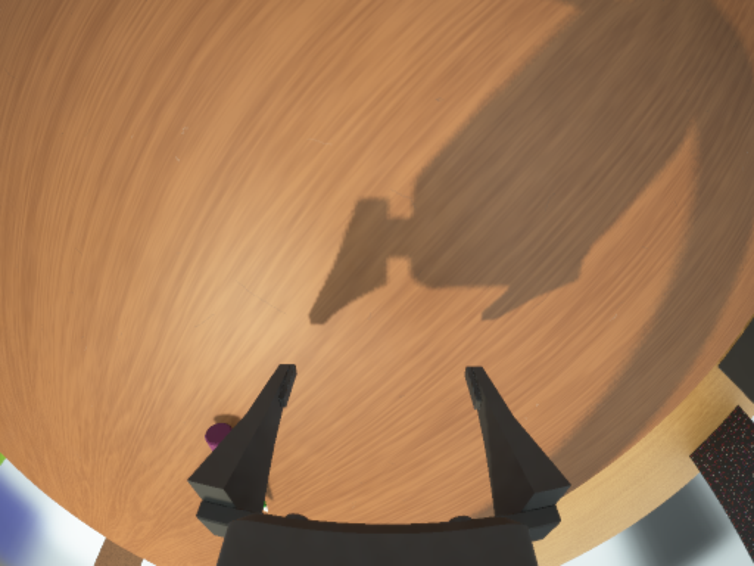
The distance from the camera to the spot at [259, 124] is 106 mm.
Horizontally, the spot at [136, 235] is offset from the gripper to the left.
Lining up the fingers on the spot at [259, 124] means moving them 46 mm to the left and 93 mm up.
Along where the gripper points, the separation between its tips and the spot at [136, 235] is 19 mm.
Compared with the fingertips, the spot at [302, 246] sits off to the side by 31 mm to the left.
